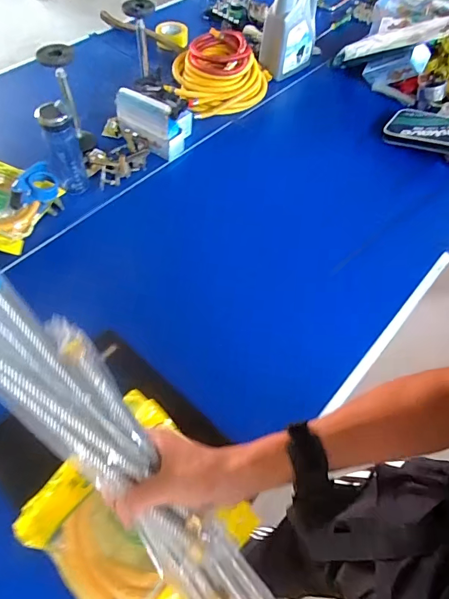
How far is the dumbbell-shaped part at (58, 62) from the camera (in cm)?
108.0
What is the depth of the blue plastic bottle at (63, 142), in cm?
98.4
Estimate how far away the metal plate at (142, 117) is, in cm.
110.8
